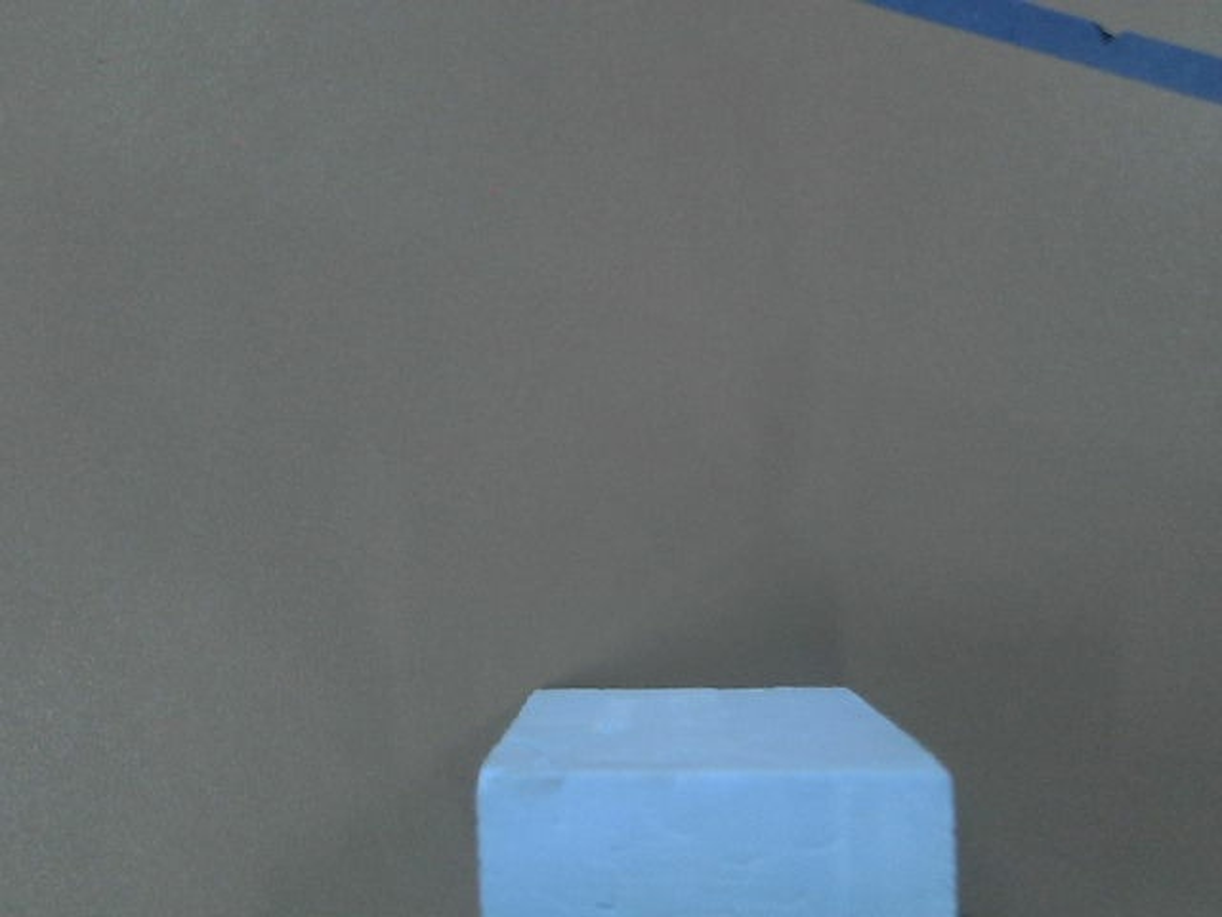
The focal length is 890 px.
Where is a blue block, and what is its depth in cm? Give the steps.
Location: (694, 801)
Endpoints: (478, 802), (951, 802)
Size in pixels = 951 - 478 = 473 px
Actual size ≈ 6.0 cm
Distance = focal length * actual size / size in pixels = 890 * 6.0 / 473 = 11.3 cm
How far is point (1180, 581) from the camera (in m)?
0.18
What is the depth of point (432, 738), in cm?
18.1
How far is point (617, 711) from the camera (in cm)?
15.4
